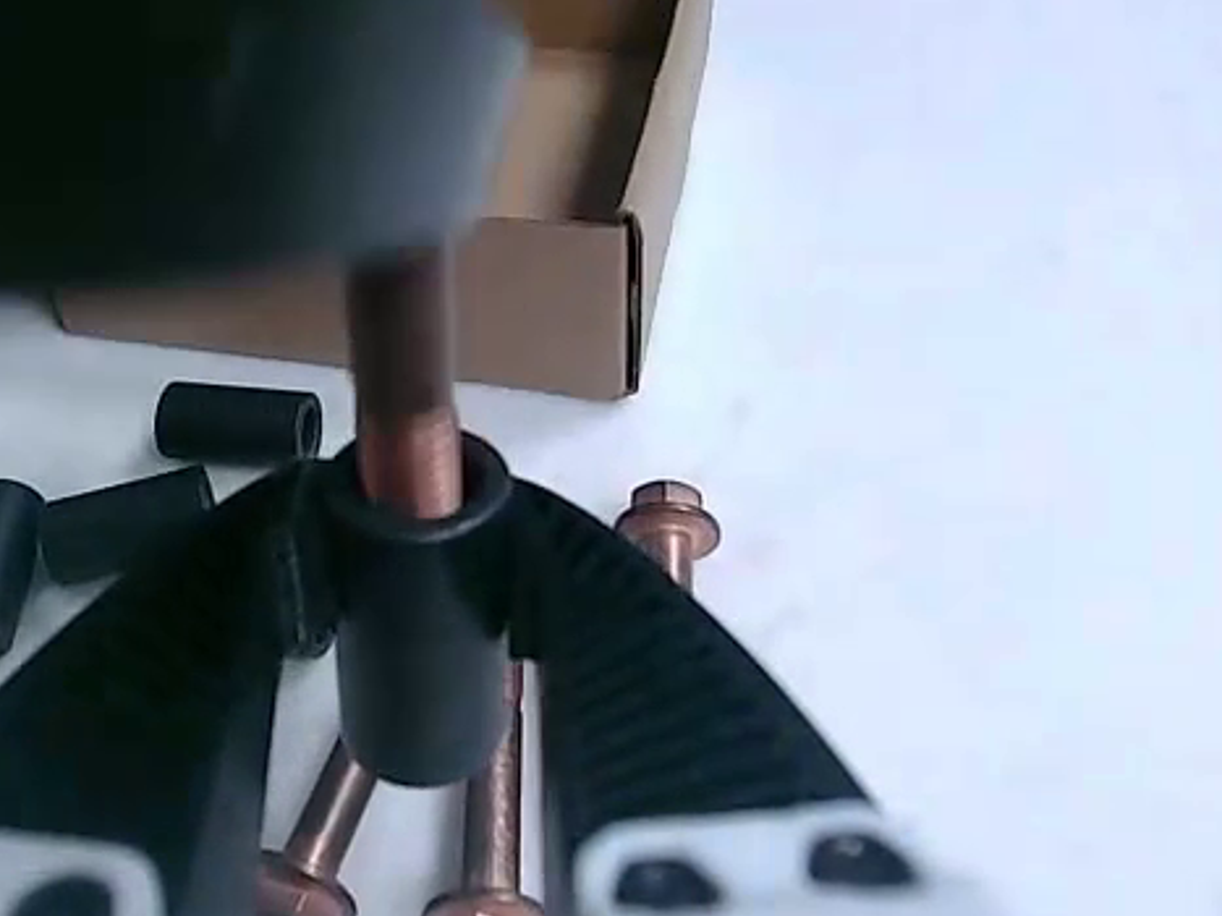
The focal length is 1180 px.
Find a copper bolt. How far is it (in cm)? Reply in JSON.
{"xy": [668, 524], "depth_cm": 23.8}
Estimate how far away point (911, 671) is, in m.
0.225
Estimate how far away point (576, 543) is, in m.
0.121
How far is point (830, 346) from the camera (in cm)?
28.9
